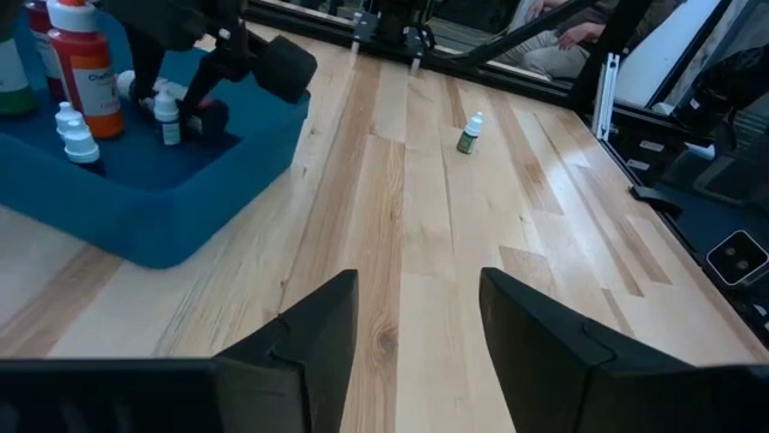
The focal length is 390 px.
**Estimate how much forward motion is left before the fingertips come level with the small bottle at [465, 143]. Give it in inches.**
approx. 15 inches

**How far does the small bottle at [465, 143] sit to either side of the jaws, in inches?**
right: 3 inches

